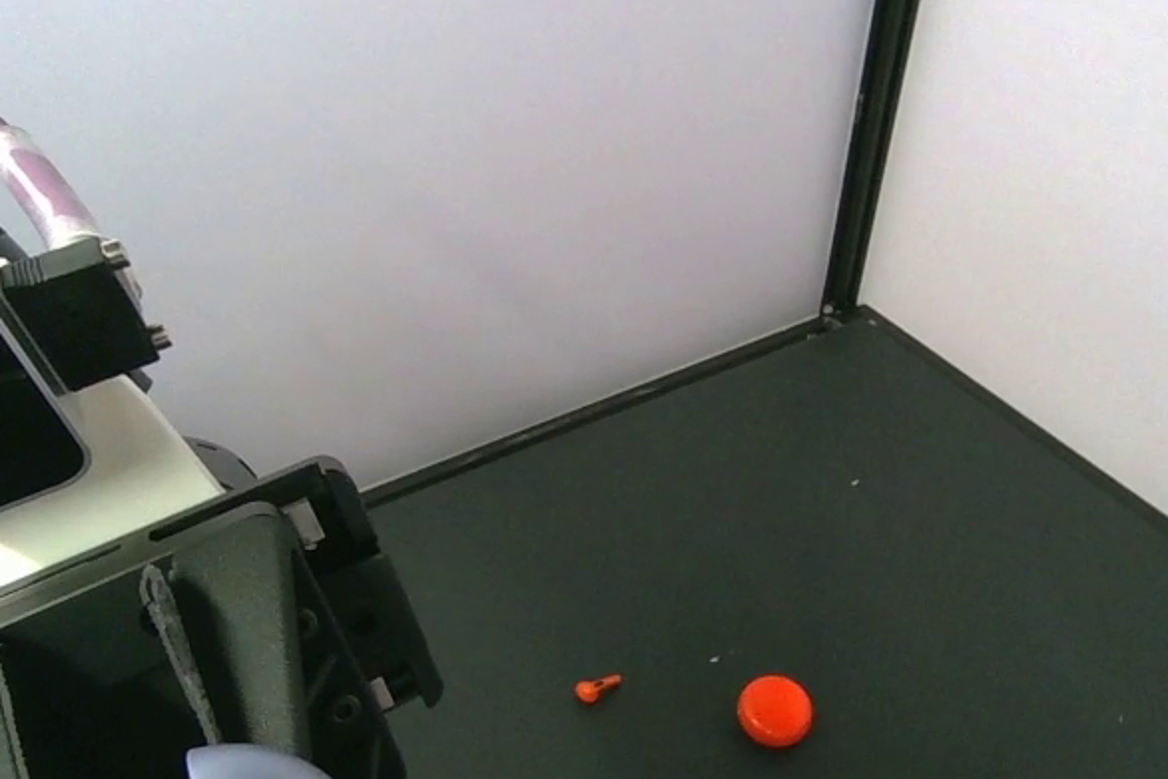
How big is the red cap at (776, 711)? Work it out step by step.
True size ≈ 5.0 cm
Edges: (738, 711), (812, 711)
Size in the image = 812 − 738 = 74 px
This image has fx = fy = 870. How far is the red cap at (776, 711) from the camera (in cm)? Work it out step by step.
Distance from the camera = focal length × true size ÷ size in the image = 870 × 5.0 ÷ 74 = 58.8 cm
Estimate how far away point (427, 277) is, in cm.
73.0
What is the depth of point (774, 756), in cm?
57.4
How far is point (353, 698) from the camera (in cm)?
18.0
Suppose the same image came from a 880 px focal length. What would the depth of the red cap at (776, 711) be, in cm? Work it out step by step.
Distance from the camera = focal length × true size ÷ size in the image = 880 × 5.0 ÷ 74 = 59.5 cm
